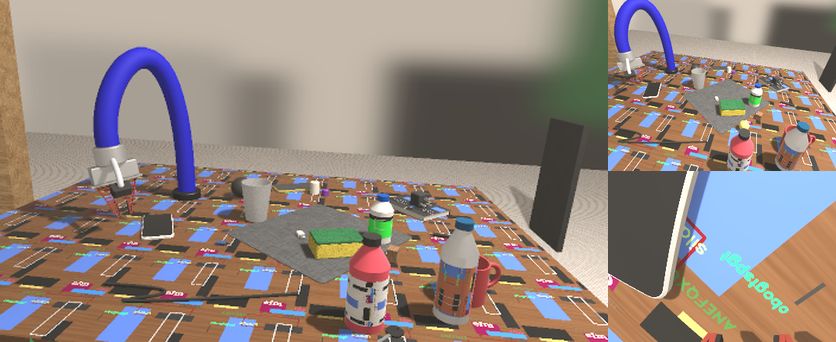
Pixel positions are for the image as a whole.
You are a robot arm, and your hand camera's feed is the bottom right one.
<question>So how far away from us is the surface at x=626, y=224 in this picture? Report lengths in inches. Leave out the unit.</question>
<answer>4.9</answer>
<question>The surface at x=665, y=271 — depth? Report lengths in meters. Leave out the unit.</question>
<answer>0.129</answer>
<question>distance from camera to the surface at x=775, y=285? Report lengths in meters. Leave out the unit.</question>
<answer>0.121</answer>
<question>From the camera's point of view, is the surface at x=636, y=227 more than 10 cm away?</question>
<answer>Yep</answer>
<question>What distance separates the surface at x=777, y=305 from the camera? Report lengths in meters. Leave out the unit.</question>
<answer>0.125</answer>
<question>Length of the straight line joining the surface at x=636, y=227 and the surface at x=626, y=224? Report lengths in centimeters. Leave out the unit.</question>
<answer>0.6</answer>
